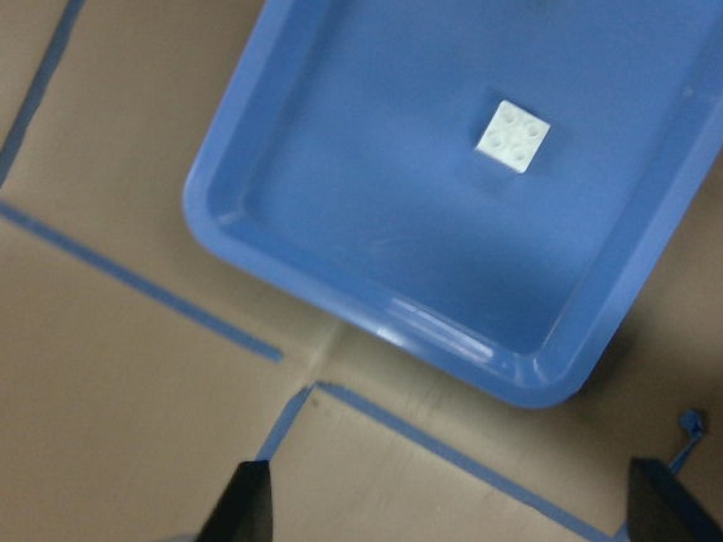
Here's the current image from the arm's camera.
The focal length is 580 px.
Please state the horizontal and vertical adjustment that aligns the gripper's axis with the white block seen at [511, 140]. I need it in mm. Right 55 mm / up 109 mm.
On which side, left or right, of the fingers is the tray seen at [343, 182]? Left.
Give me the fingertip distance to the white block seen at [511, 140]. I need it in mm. 258 mm.
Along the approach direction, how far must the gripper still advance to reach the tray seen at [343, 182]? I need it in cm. 24 cm.
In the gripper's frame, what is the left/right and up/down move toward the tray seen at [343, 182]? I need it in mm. Left 54 mm / up 83 mm.
